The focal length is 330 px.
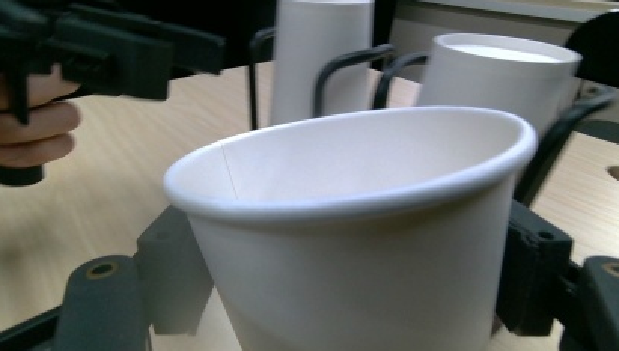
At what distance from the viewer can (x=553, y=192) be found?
0.303 meters

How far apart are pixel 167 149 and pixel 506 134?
1.070ft

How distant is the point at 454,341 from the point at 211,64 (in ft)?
0.651

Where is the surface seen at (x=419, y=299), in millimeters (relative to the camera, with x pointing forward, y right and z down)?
(55, 19, 21)

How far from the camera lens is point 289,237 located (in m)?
0.049

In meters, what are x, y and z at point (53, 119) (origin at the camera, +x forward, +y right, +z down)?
(0.190, -0.149, -0.033)

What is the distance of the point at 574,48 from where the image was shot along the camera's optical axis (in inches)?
31.76

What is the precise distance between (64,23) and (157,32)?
0.075m

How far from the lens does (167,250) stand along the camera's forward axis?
7.0cm

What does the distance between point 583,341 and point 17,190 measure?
362mm

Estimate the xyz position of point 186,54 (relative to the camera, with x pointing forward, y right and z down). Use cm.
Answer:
(20.3, -7.7, -7.5)

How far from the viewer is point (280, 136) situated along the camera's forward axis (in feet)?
0.362

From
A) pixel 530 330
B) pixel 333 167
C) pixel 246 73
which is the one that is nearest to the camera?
pixel 530 330

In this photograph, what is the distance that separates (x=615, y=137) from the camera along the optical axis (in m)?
0.918

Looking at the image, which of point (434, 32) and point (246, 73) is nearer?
point (246, 73)

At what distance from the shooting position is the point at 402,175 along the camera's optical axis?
103mm

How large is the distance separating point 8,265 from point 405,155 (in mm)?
254

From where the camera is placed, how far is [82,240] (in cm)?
22.9

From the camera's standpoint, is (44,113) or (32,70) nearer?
(32,70)

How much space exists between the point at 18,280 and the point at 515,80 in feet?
0.928

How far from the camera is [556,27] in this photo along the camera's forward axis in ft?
3.894

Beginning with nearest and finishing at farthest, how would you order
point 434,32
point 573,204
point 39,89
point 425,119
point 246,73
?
point 425,119
point 39,89
point 573,204
point 246,73
point 434,32

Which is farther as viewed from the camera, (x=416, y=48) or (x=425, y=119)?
(x=416, y=48)
